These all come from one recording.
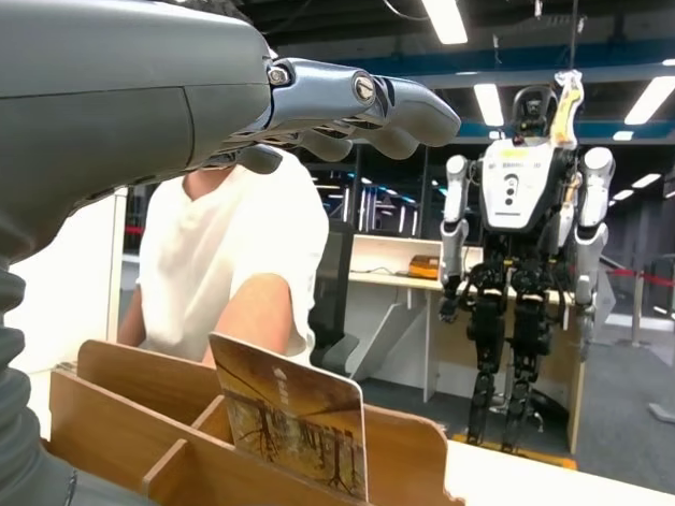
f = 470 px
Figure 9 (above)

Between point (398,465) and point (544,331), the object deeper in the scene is point (544,331).
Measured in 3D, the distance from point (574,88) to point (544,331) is 0.97 m.
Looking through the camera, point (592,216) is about 1.77 m away.
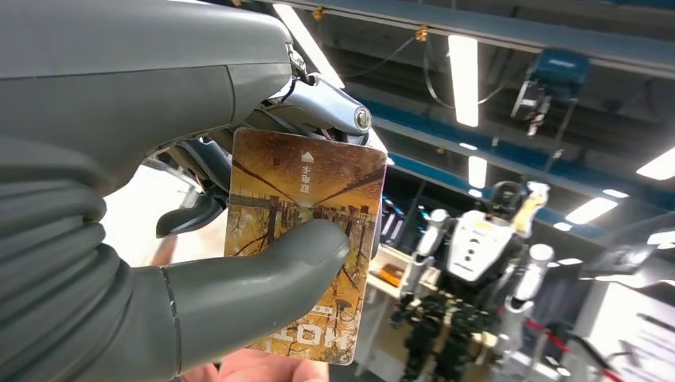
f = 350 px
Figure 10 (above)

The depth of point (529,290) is 1.69 m.
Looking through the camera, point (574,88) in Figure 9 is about 1.83 m away.
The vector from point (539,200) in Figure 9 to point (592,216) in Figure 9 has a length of 0.20 m.
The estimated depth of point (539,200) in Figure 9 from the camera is 1.85 m.
